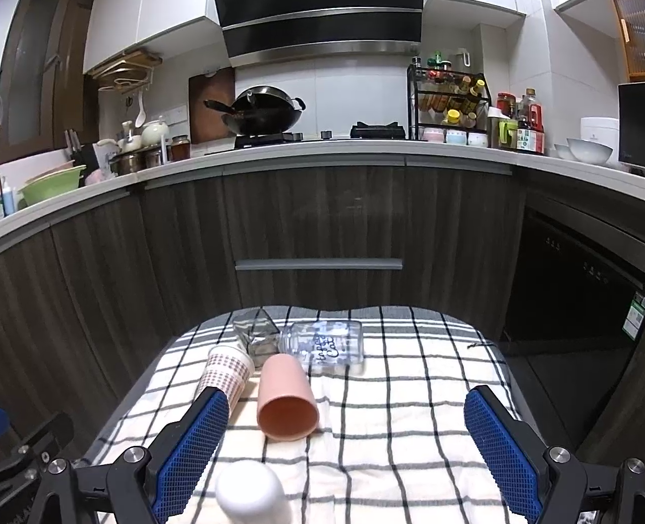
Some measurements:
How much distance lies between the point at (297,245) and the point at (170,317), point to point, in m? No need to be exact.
~0.67 m.
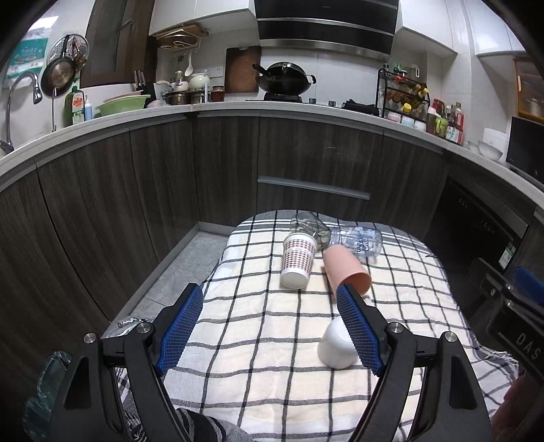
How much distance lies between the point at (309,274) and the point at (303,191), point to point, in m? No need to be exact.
~0.73 m.
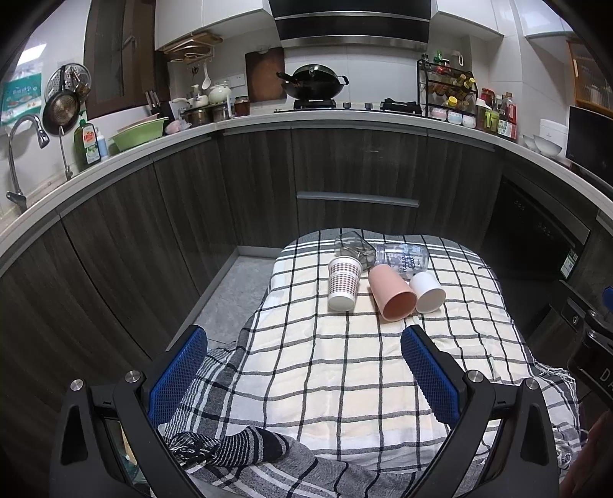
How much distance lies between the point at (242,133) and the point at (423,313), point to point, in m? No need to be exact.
~1.02 m.
